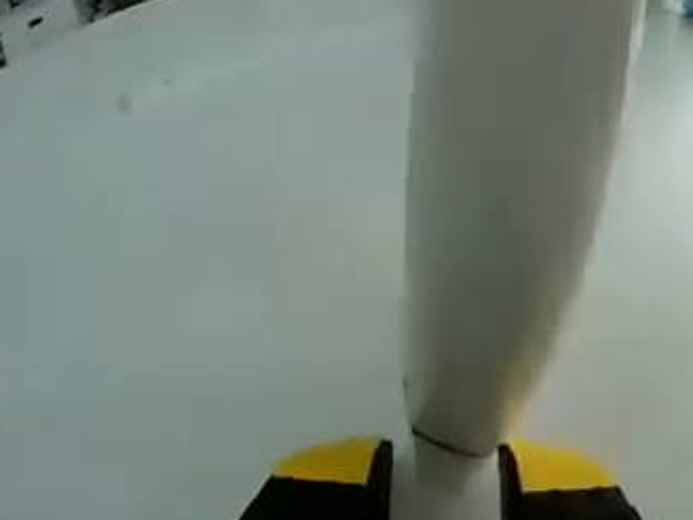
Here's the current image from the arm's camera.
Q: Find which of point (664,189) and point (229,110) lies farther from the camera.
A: point (229,110)
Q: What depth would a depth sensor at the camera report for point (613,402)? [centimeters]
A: 12.9 centimetres
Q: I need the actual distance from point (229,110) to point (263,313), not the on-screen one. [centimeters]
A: 18.6 centimetres
